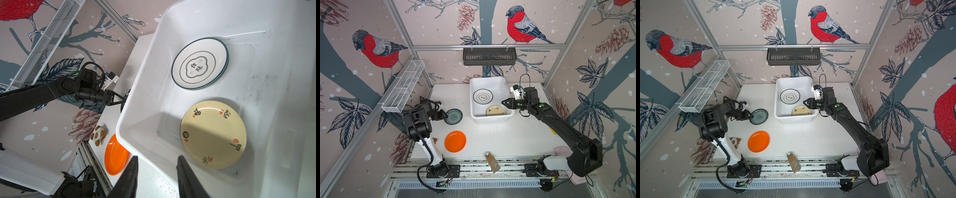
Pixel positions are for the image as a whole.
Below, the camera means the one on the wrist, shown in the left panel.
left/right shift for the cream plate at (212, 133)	14 cm right
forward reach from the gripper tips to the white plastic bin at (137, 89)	24 cm
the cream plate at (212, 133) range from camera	28 cm
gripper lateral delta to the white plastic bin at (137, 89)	6 cm left
